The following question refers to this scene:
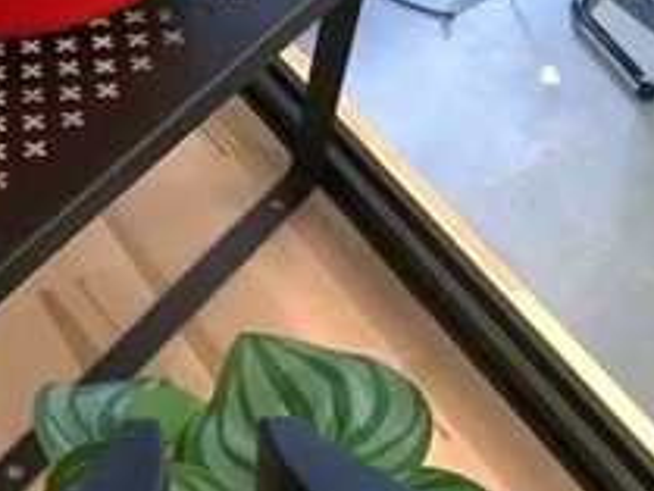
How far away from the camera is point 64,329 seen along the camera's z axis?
1.335 ft

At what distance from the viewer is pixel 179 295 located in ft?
1.397

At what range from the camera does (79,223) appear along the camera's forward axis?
0.278 meters

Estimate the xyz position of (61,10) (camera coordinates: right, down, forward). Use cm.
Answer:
(-7.8, -6.9, 29.0)

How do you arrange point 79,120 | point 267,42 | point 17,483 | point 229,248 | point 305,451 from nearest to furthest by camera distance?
point 305,451 → point 79,120 → point 267,42 → point 17,483 → point 229,248

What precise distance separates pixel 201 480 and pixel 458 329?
0.733 ft

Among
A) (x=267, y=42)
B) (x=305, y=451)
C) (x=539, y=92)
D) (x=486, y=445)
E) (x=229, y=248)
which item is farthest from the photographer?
(x=539, y=92)

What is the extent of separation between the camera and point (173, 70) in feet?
1.027

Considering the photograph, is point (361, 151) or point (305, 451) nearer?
point (305, 451)

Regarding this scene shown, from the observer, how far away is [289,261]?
448 mm

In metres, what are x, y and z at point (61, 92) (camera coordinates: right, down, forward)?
(-0.081, -0.047, 0.300)

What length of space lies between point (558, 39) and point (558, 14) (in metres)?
0.073

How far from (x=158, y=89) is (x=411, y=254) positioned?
17.2 cm

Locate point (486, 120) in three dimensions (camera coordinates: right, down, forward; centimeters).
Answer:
(25.5, -20.8, 177.8)

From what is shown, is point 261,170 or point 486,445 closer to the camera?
point 486,445

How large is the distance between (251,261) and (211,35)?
14.1cm

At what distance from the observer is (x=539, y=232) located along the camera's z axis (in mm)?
1636

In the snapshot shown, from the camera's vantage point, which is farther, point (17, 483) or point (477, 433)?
point (477, 433)

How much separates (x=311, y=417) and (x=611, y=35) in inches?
71.67

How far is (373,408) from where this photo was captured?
0.788 ft

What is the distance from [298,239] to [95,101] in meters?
0.172

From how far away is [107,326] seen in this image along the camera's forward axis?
41.2cm

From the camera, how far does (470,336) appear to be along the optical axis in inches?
16.88
